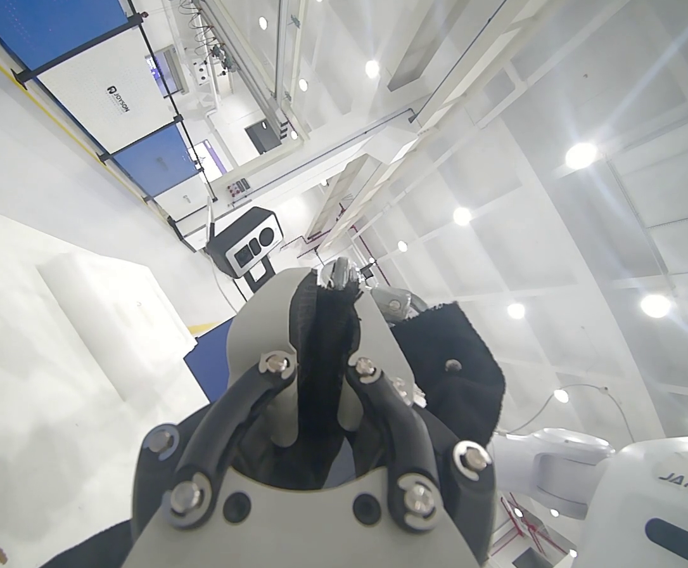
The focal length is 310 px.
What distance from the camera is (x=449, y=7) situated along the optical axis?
10.047 feet

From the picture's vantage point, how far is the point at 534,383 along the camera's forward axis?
5103mm

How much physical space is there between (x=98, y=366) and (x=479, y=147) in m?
4.453

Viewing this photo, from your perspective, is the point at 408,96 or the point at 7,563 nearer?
the point at 7,563

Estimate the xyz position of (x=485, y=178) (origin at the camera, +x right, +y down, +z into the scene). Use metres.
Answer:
(1.778, -1.328, 4.052)

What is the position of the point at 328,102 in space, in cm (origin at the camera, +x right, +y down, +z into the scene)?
(-26.2, -312.0, 524.4)

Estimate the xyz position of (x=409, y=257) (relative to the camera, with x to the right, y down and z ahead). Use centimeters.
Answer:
(129.9, -53.4, 628.8)

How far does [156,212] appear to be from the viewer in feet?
15.200

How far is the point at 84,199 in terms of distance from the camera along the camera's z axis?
2.224 metres

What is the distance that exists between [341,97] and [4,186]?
475.7cm

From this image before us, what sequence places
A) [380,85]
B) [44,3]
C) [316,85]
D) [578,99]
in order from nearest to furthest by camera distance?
[44,3]
[578,99]
[380,85]
[316,85]

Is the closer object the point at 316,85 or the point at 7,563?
the point at 7,563

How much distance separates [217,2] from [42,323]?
21.021ft

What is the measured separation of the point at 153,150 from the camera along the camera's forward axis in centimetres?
376.5

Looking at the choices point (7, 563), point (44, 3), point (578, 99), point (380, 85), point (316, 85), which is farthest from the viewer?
point (316, 85)

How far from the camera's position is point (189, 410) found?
1.620 feet

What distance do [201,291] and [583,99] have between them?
493.2 cm

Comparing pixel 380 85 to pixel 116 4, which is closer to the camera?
pixel 116 4

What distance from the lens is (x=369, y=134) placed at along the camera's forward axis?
463.5 centimetres

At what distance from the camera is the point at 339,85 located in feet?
15.880

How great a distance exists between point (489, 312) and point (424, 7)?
416.6 cm

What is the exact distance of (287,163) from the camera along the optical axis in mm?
4943

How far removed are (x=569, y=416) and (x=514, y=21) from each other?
5133mm
